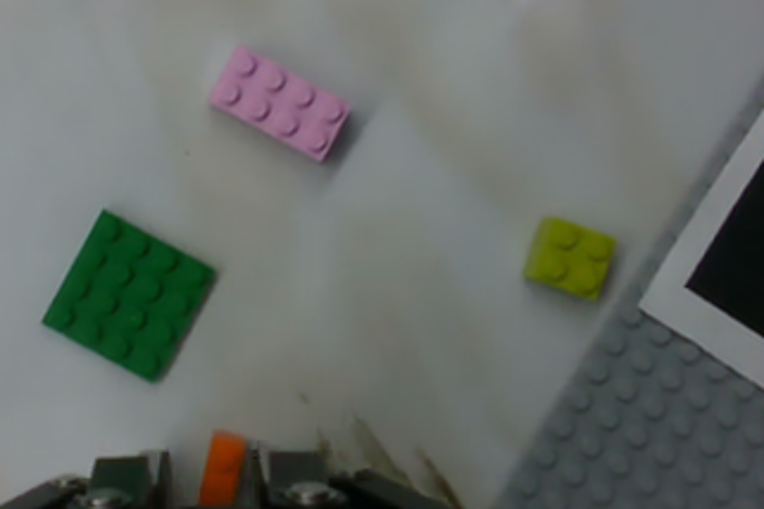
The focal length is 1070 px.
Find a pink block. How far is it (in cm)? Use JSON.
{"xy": [262, 96], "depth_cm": 25.9}
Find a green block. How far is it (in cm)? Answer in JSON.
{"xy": [136, 286], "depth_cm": 26.1}
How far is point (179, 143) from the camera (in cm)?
26.8
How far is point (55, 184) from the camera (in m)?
0.27
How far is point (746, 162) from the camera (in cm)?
26.3
